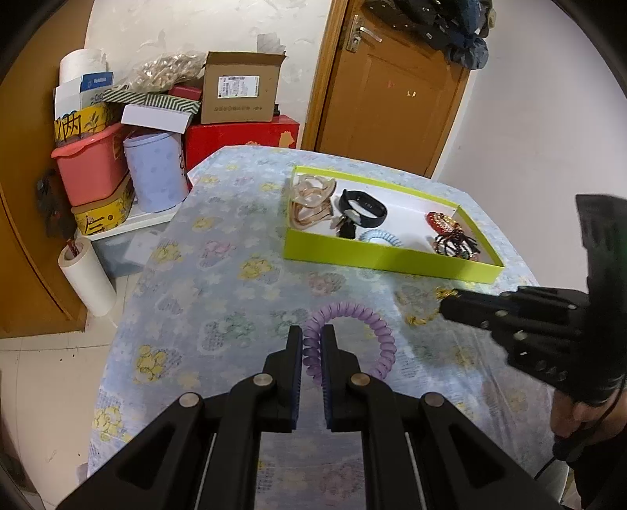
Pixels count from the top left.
> Tell me which of the point at [438, 230] and the point at [195, 248] sits nearer to the lens. Reply in plain English.
The nearer one is the point at [195, 248].
> Tell me if the point at [236, 288] is nearer to the camera than 110 mm. (yes/no)
no
> Camera-wise, the point at [412, 253] or the point at [175, 147], which is closer? Reply in plain English.
Should be the point at [412, 253].
> how far away is the point at [221, 272] from the camera in this shot
A rough figure will do. Reply in plain English.
Roughly 196 mm from the viewpoint.
> Quick one: depth of the point at [267, 316]? A rough figure will do. Reply in plain English.
Approximately 176 mm.
